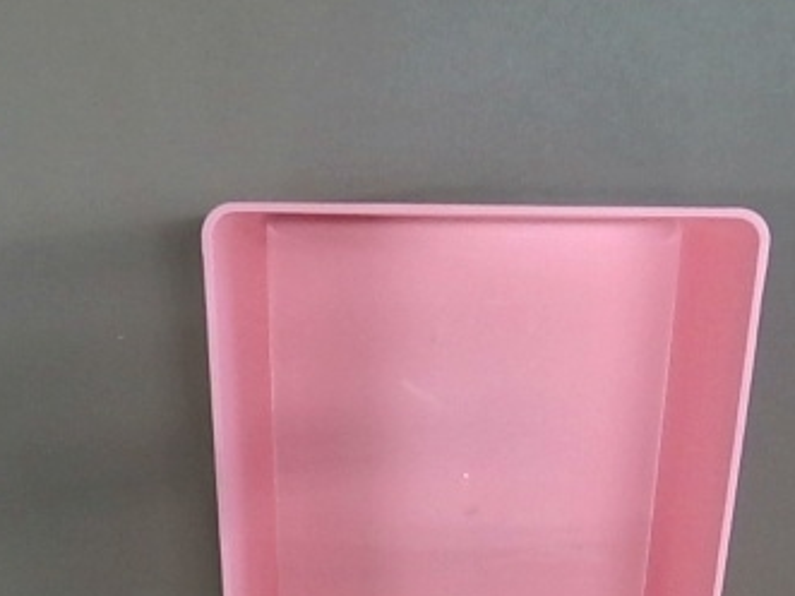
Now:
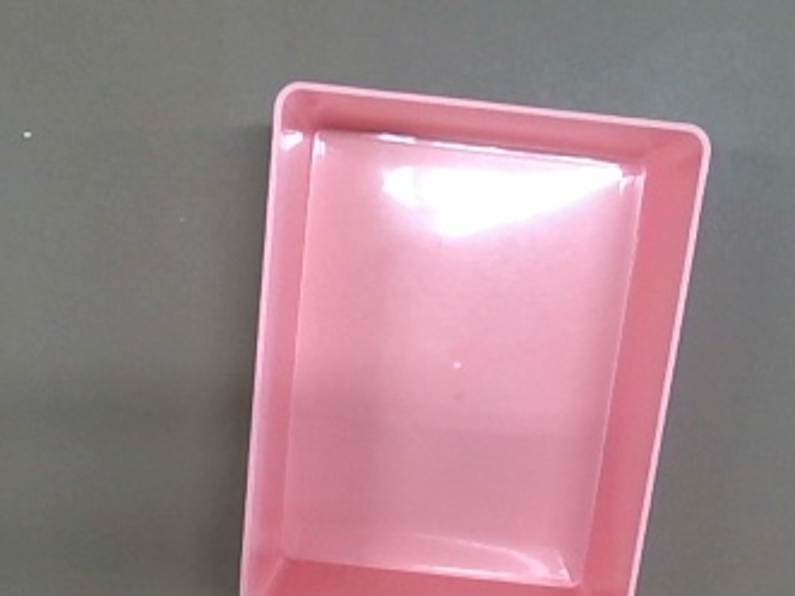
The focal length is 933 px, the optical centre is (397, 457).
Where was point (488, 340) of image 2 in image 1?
[501, 445]
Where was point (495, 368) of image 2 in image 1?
[512, 477]
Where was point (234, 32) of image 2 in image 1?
[151, 108]
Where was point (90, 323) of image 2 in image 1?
[29, 464]
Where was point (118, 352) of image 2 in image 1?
[67, 493]
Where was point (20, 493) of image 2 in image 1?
out of view
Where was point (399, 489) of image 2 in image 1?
out of view
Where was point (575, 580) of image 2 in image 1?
out of view
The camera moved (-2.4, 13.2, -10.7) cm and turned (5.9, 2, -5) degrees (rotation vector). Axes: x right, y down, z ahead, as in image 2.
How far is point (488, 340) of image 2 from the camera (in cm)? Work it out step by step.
Same point in image 1: (501, 445)
Lens distortion: small
With the camera's turn undone = (501, 445) rotated by (-5.9, -2, 5) degrees = (465, 549)
Shift in y = 549 - 340 = 209 px
Pixels from centre = 549 - 457 = 92 px
Depth = (focal length * move down - pixels from centre * move ahead) / shift = (933 * 13.2 - 92 * (-10.7)) / 209 = (12315.6 - (-984.4)) / 209 = 13300 / 209 = 63.6 cm
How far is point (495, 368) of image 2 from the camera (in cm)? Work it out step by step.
Same point in image 1: (512, 477)
Lens distortion: small
With the camera's turn undone = (512, 477) rotated by (-5.9, -2, 5) degrees = (473, 582)
Shift in y = 582 - 368 = 214 px
Pixels from centre = 582 - 457 = 125 px
Depth = (focal length * move down - pixels from centre * move ahead) / shift = (933 * 13.2 - 125 * (-10.7)) / 214 = (12315.6 - (-1337.5)) / 214 = 13653.1 / 214 = 63.8 cm
